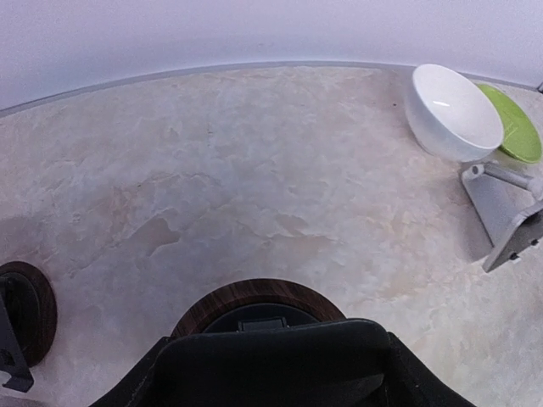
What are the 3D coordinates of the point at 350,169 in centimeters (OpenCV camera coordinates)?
(7.4, -3.3, 27.6)

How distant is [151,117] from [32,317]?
219 millimetres

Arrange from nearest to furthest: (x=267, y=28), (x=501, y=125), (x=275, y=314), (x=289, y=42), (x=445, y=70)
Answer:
1. (x=275, y=314)
2. (x=501, y=125)
3. (x=445, y=70)
4. (x=267, y=28)
5. (x=289, y=42)

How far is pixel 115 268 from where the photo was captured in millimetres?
210

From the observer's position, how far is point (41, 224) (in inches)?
8.53

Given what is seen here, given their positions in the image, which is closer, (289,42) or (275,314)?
(275,314)

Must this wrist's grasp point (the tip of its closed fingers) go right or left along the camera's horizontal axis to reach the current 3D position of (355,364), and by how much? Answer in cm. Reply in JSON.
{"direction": "right", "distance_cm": 2.0}

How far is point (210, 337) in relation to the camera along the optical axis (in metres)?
0.067

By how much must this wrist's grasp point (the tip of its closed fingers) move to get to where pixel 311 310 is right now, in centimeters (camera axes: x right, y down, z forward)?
(1.6, -0.3, 3.3)

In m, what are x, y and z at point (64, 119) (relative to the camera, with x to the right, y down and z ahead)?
(-0.234, -0.094, 0.271)

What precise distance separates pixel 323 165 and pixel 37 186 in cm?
28.2

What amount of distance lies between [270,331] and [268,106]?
26.8 cm

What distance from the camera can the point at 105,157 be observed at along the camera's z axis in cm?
25.5

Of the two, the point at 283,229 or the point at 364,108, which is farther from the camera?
the point at 364,108

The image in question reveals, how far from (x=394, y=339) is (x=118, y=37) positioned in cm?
37.3

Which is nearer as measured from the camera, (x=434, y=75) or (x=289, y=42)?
(x=434, y=75)

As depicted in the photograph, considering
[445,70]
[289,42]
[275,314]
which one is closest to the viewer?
[275,314]

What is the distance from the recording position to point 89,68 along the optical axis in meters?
0.299

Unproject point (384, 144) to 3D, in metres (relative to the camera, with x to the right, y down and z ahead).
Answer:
(0.118, -0.062, 0.296)

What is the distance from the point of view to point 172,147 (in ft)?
0.874

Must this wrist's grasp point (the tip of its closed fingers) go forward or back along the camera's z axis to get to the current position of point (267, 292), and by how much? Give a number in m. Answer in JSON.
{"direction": "forward", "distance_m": 0.036}

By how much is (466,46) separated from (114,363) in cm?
60.9

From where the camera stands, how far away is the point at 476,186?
0.275 metres

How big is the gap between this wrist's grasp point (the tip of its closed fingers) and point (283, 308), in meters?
0.032

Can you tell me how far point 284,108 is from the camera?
0.303 metres

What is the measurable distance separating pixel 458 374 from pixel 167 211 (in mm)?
287

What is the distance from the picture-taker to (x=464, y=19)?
0.323m
